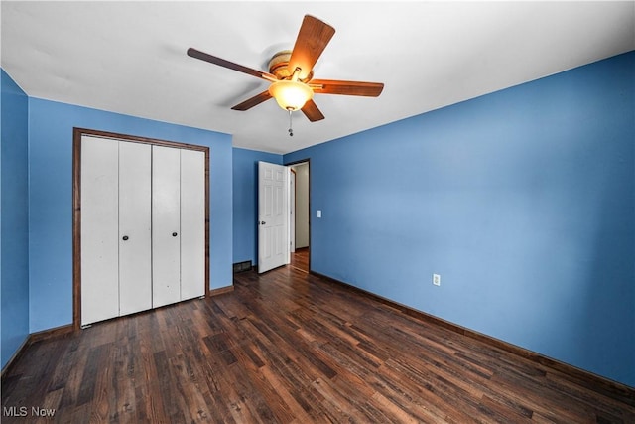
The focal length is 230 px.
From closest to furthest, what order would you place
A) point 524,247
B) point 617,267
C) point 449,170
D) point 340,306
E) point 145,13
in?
point 145,13
point 617,267
point 524,247
point 449,170
point 340,306

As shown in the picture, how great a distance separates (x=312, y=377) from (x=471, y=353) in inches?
55.9

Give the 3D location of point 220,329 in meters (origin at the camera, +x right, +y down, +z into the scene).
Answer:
(-1.00, 1.21, 2.37)

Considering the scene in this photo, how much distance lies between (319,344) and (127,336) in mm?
1901

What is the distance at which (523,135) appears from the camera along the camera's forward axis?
6.36 feet

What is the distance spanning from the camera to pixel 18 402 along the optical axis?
4.91 ft

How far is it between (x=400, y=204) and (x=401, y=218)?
0.18 metres

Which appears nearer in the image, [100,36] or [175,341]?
[100,36]

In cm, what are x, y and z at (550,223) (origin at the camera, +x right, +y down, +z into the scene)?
(186, 10, 183)

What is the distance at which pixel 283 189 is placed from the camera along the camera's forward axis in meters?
4.59

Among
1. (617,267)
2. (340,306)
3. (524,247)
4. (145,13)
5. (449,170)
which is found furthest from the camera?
(340,306)

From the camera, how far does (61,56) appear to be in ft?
5.20

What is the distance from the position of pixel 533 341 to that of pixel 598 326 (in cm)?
43

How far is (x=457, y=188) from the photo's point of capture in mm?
2332

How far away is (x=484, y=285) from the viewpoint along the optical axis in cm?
216

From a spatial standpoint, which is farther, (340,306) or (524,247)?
(340,306)

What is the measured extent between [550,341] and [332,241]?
8.42 feet

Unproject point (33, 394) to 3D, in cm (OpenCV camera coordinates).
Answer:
(-193, 124, 156)

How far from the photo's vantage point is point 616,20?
1271mm

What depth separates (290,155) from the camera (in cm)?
462

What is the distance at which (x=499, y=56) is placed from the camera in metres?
1.57

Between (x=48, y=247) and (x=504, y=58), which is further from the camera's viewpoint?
(x=48, y=247)

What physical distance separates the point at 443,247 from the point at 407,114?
5.09ft
